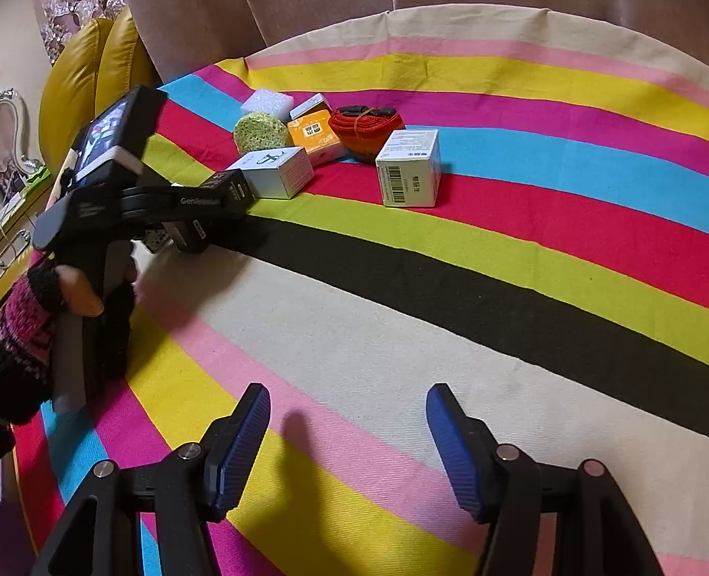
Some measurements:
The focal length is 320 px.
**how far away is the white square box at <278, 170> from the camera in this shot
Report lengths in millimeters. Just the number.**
247

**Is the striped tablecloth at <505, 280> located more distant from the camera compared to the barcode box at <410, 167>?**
No.

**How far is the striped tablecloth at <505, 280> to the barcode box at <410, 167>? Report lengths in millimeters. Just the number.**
96

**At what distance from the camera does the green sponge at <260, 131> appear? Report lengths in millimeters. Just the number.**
274

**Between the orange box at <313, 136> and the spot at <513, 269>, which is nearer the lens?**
spot at <513, 269>

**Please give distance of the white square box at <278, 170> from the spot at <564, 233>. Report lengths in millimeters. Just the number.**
222

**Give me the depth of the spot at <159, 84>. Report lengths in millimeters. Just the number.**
355

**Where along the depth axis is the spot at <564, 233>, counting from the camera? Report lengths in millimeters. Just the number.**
167

